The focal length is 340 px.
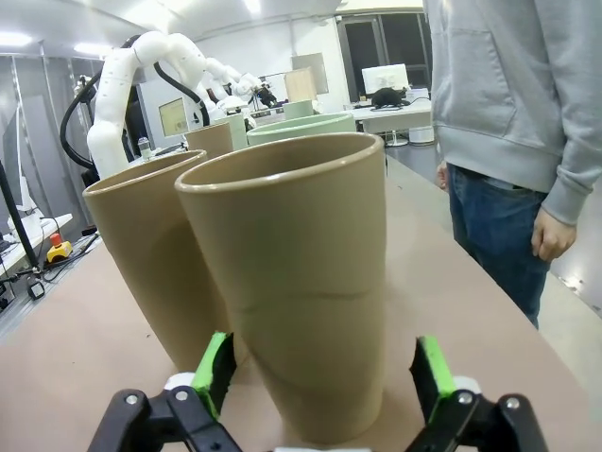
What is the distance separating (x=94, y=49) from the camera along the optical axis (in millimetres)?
3823

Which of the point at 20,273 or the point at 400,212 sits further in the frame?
the point at 20,273

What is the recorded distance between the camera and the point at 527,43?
1.360 feet

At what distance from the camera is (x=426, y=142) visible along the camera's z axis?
4.618 metres

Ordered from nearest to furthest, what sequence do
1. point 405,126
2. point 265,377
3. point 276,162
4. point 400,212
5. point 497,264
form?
point 265,377, point 276,162, point 400,212, point 497,264, point 405,126

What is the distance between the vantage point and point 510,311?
245mm

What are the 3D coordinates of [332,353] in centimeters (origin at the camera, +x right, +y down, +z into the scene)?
(1.3, 5.2, 13.1)

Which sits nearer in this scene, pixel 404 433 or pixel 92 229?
pixel 404 433

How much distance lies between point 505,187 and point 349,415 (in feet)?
1.744

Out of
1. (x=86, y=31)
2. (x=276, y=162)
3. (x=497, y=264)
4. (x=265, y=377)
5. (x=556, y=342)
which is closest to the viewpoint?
(x=265, y=377)

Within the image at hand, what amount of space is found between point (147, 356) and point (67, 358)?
11.1 centimetres

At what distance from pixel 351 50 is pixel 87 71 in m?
4.636

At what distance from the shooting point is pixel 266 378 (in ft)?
0.502

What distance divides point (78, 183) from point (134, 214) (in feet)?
15.645

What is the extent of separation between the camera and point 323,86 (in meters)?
5.921

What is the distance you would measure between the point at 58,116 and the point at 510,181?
15.710ft

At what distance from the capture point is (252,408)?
0.212m

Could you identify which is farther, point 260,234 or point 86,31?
point 86,31

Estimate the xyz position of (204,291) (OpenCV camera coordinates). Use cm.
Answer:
(-6.3, 4.3, 21.4)

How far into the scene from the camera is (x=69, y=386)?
246 mm

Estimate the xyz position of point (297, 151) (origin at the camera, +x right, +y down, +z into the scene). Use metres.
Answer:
(-0.002, -0.039, 0.176)

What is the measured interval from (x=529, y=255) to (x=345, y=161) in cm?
62.4

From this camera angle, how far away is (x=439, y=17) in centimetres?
54.5
